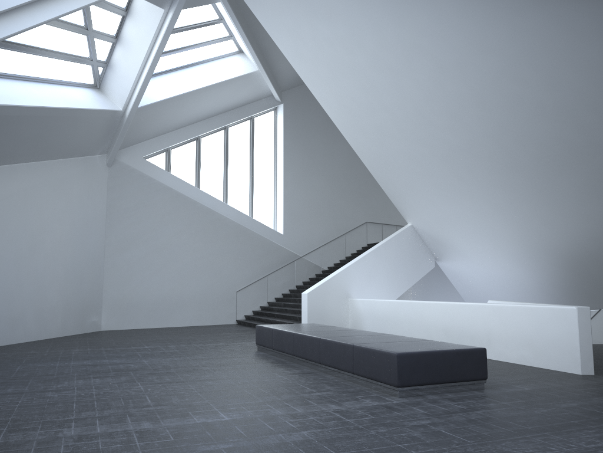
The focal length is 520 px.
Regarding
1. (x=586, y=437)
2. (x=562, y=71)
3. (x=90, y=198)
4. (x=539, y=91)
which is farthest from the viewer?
(x=90, y=198)

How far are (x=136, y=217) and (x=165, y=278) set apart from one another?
2426mm

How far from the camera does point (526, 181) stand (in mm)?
11369

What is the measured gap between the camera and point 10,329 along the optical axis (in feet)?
43.2

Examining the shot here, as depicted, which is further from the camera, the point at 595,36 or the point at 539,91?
the point at 539,91

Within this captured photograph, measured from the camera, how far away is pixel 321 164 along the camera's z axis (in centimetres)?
2438

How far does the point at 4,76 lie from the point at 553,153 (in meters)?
12.4

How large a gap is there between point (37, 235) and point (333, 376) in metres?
9.98

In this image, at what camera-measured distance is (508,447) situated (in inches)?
181

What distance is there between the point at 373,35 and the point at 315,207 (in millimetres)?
13325

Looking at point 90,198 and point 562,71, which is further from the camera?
point 90,198

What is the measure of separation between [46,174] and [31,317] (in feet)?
13.0

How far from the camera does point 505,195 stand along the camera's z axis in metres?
12.5

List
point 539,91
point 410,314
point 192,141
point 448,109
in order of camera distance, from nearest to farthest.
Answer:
point 539,91 < point 448,109 < point 410,314 < point 192,141

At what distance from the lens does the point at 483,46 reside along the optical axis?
351 inches

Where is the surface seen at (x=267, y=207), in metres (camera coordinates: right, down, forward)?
(-1.49, -0.84, 22.97)

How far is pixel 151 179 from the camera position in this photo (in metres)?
19.0

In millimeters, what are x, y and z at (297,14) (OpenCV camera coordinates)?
(-106, -5095, 12568)

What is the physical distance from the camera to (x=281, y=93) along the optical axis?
23260 mm

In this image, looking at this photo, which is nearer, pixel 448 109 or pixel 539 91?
pixel 539 91

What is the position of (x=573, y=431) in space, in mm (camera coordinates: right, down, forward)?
(2674, 2009, 5127)

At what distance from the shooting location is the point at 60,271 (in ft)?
50.1

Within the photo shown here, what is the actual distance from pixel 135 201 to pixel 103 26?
6.25m
